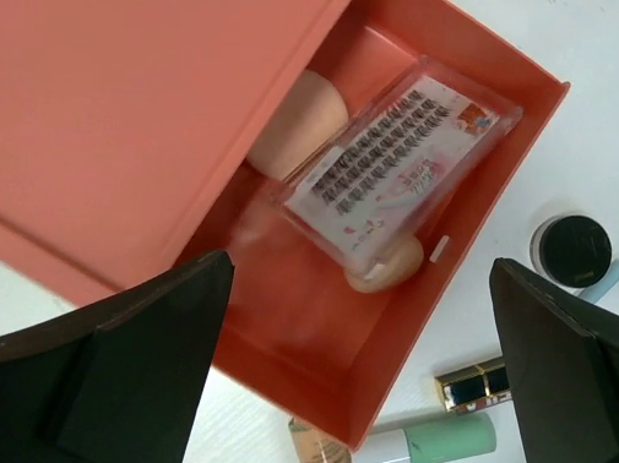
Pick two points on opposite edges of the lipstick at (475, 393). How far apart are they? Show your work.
True size: about 3.5 cm
Edge pixels: (467, 367), (480, 408)
Size in the image = sqrt((480 - 467)^2 + (408 - 367)^2) = 43 px
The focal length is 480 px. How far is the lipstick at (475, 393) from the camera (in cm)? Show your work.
Depth = focal length * true size / size in the image = 480 * 3.5 / 43 = 39.1 cm
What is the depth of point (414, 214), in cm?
22.9
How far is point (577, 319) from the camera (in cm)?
9.3
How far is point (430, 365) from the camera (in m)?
0.406
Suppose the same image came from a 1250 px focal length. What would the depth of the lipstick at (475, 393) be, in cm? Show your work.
Depth = focal length * true size / size in the image = 1250 * 3.5 / 43 = 101.7 cm
